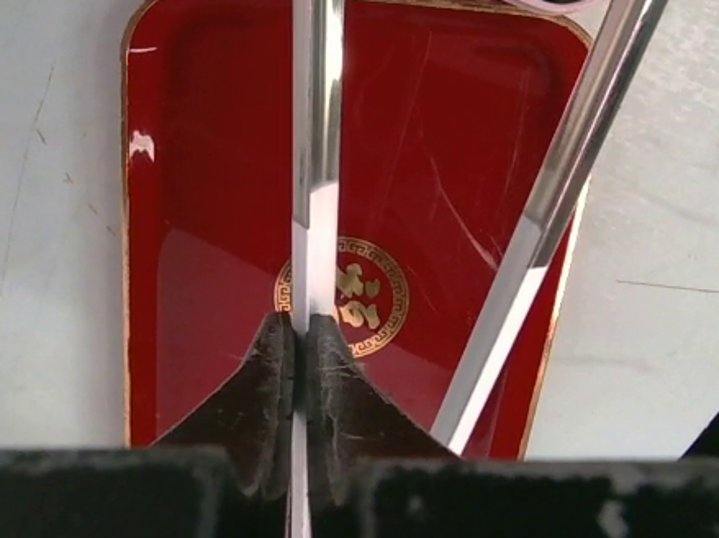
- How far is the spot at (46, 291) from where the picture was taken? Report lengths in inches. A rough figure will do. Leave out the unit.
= 12
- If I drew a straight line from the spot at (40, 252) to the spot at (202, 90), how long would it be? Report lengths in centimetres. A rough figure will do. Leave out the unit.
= 10
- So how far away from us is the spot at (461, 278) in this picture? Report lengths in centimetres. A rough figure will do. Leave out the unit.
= 29
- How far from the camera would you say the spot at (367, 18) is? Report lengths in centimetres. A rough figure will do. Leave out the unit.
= 25
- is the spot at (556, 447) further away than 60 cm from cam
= No.
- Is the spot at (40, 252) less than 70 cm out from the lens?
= Yes.
